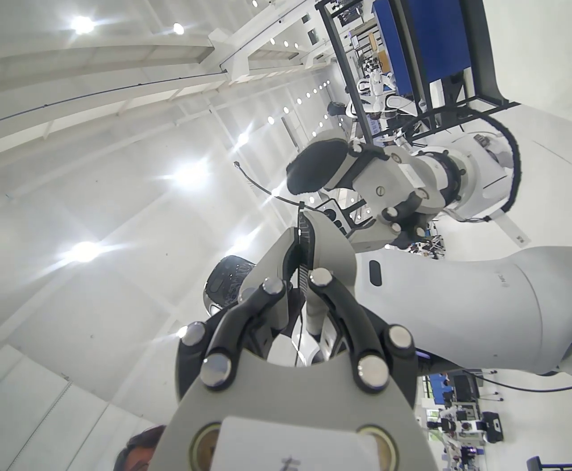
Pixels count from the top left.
Between the spot at (125, 241) and the spot at (264, 160), what's closest to the camera? Format: JSON Answer: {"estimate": "spot at (125, 241)"}
Find which of the spot at (86, 221) and the spot at (311, 90) lies farther from the camera. Format: JSON Answer: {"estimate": "spot at (311, 90)"}
what depth is the spot at (229, 269) at
I need it in m. Roughly is fine. Format: JSON Answer: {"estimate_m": 0.6}
